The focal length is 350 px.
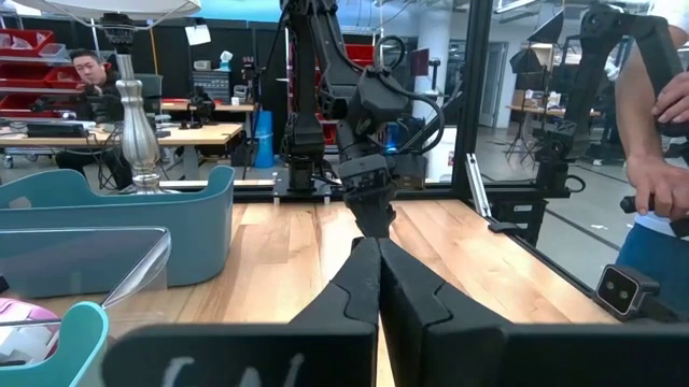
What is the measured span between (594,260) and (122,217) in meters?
2.69

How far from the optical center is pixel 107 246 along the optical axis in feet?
1.23

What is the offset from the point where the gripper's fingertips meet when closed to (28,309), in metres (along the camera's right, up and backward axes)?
(-0.264, -0.070, -0.165)

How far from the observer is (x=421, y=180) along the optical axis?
483 mm

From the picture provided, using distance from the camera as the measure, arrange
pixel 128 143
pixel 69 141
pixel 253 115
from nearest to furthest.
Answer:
pixel 128 143 < pixel 69 141 < pixel 253 115

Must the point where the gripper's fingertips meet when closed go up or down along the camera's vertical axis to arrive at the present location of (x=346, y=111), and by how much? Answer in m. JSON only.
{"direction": "up", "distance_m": 0.140}

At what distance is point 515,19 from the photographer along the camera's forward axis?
14.668 ft

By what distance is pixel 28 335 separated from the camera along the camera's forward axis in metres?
0.26

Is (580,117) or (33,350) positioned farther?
(580,117)

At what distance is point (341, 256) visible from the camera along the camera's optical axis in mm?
529

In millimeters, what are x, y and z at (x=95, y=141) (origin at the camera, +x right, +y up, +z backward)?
(-1391, 308, -1902)

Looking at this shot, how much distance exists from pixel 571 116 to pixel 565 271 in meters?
0.41

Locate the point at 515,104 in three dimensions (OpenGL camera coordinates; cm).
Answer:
(225.0, 124.2, -465.1)

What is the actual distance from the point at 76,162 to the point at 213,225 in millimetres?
2240

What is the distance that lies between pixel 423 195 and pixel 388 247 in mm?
720

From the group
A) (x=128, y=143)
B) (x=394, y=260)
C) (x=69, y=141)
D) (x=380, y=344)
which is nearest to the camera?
(x=394, y=260)

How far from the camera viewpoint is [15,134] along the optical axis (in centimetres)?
196.7

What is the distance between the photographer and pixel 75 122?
2017mm

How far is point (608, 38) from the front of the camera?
2.042ft

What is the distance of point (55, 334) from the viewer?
26.3cm

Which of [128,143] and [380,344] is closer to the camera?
[380,344]

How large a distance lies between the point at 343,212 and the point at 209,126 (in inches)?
79.52

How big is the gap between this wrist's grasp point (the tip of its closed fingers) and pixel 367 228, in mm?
317

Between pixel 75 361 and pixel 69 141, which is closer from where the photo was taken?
pixel 75 361

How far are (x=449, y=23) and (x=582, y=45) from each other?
4137 millimetres

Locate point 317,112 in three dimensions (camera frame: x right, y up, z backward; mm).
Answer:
(-60, 169, -692)

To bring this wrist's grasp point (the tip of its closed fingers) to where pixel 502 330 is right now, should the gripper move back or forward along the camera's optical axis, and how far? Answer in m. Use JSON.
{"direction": "back", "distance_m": 0.072}
